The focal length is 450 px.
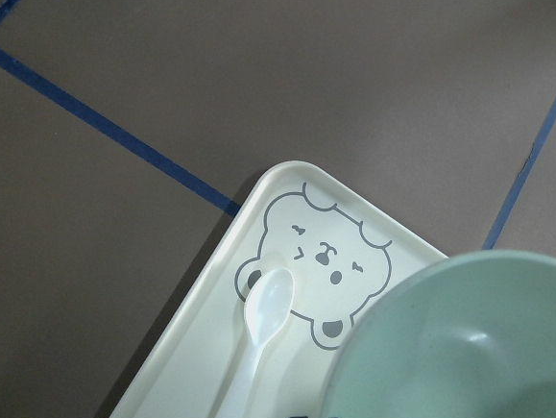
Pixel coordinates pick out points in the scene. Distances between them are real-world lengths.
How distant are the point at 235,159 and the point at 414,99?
0.158 m

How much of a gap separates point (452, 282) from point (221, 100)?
20.9 centimetres

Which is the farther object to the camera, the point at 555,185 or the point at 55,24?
the point at 555,185

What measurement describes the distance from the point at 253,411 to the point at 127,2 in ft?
0.986

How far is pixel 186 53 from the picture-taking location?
0.320 metres

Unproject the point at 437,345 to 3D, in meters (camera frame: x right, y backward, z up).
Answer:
(0.070, -0.195, -0.060)

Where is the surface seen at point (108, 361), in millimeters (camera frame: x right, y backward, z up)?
(-112, -298, -101)

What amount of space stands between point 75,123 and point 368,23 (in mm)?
235

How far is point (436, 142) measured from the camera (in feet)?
1.212

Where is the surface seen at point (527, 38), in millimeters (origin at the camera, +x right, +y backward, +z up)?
(225, -398, 154)

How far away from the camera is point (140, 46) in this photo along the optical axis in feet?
1.023

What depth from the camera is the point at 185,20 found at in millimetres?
320

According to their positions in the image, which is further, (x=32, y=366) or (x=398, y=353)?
(x=32, y=366)

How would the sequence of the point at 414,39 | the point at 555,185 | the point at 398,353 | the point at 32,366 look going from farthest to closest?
the point at 555,185 → the point at 414,39 → the point at 32,366 → the point at 398,353

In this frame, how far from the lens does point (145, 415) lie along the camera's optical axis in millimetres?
299

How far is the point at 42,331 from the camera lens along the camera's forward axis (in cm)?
28.9

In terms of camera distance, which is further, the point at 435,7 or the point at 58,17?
the point at 435,7

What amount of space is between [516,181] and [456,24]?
145mm

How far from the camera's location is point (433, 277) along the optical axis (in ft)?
0.611

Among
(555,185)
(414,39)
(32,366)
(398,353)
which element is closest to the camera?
(398,353)

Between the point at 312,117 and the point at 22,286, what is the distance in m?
0.231

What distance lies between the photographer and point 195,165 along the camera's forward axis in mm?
318

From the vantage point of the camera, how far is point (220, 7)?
327 millimetres
